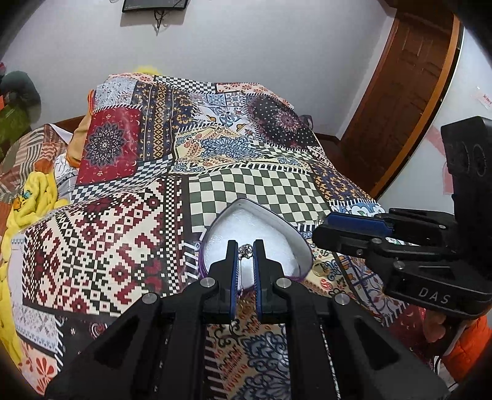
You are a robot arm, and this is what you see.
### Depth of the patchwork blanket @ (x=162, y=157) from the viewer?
0.393m

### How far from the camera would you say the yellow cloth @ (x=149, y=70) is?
0.915m

